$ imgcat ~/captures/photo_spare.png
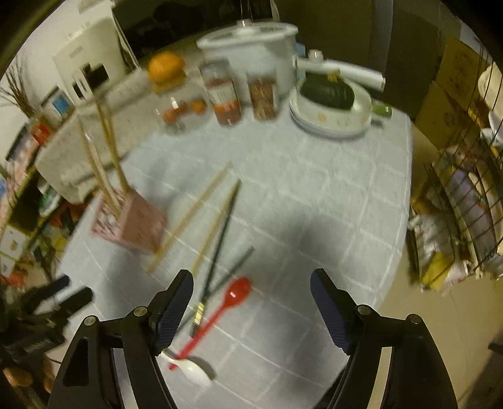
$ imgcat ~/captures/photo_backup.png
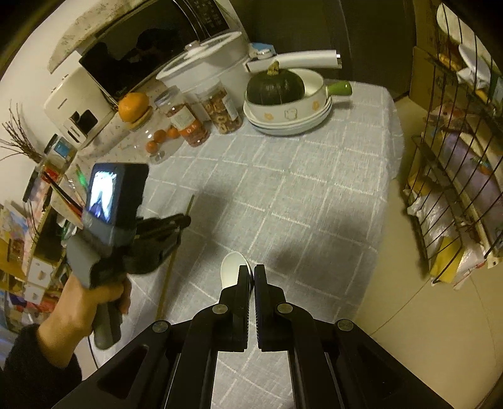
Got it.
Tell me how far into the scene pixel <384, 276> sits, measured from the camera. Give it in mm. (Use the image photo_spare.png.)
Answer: Maybe 215 millimeters.
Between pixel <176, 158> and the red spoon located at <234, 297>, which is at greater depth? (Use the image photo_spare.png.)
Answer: That would be pixel <176, 158>.
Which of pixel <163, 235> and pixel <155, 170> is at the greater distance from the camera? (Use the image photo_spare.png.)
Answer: That would be pixel <155, 170>.
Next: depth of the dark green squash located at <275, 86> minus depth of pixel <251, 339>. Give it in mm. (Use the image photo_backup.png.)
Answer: Estimated 43 millimeters.
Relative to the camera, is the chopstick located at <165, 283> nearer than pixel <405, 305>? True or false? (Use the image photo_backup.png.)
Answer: true
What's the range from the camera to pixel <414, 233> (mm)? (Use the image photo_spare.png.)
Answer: Approximately 390 millimeters.
